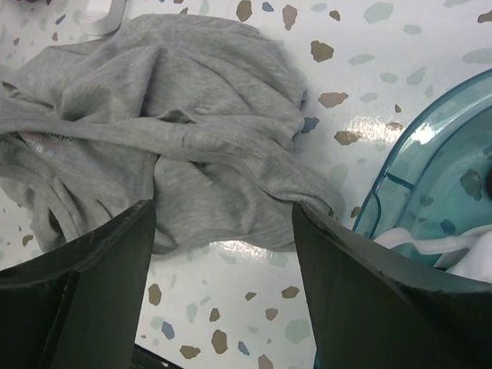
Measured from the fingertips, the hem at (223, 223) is 5.7 inches away.
